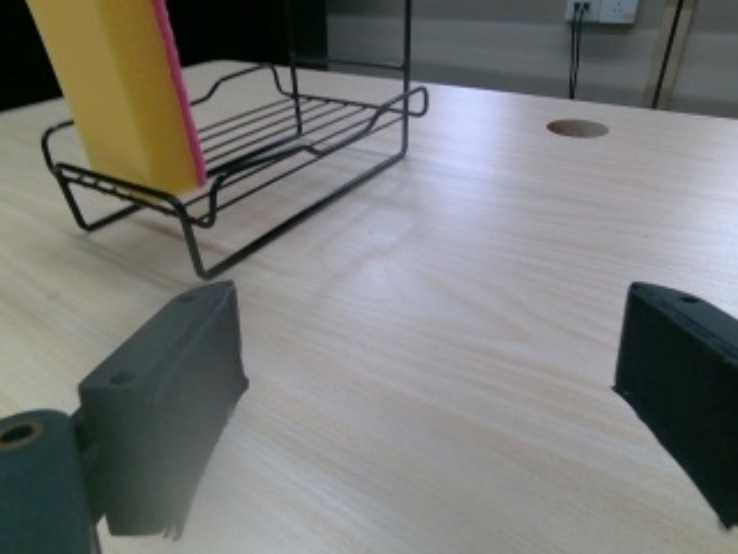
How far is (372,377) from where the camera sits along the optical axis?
0.620 ft

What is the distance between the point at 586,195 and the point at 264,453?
0.807 ft

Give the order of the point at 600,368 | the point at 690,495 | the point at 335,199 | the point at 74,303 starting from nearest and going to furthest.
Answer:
the point at 690,495 < the point at 600,368 < the point at 74,303 < the point at 335,199

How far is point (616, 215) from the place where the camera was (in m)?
0.281

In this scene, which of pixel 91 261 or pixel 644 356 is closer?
pixel 644 356

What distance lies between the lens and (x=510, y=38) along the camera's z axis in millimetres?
1317

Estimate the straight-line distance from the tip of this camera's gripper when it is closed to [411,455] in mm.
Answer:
70

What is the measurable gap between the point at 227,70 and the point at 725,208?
0.598 meters

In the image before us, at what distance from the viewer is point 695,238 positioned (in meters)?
0.257

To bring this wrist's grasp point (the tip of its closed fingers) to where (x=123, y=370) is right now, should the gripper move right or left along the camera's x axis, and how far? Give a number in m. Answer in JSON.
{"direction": "left", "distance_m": 0.045}

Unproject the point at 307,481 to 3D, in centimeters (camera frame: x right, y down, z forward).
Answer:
(-1.9, 6.3, 15.4)

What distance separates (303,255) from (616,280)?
0.154m

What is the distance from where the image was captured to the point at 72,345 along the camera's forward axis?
0.704ft

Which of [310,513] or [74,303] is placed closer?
[310,513]

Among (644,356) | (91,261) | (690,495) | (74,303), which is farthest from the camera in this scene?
(91,261)

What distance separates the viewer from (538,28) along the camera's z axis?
1278mm

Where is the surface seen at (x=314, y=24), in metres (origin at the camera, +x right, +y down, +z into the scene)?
(-0.139, -0.654, 1.295)

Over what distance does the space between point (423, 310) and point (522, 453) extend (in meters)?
0.079

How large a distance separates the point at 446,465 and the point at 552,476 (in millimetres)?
32

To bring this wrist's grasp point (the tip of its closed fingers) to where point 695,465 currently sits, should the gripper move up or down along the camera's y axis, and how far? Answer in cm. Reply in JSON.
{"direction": "down", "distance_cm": 2.4}

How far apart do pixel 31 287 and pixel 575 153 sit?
13.89 inches

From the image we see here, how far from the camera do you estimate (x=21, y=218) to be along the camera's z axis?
322mm

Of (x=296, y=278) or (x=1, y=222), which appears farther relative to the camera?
(x=1, y=222)

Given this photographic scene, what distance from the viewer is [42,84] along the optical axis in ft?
2.802

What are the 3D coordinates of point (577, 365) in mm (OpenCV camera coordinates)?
(79, 34, 187)

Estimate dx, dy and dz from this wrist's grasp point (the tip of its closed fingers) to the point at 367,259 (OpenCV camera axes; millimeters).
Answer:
(-13, -15, 146)

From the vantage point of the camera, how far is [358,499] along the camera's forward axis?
0.149m
